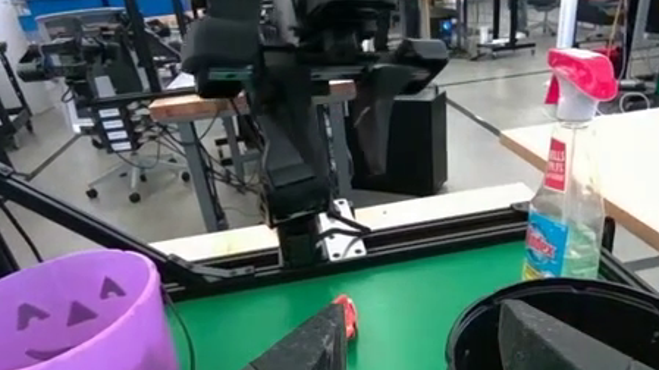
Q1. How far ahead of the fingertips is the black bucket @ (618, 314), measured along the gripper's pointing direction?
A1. 0.218 meters more.

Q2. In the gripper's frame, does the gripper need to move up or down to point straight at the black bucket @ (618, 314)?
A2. It's down in the gripper's frame.

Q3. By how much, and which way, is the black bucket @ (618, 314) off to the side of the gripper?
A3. 0.171 meters to the right.

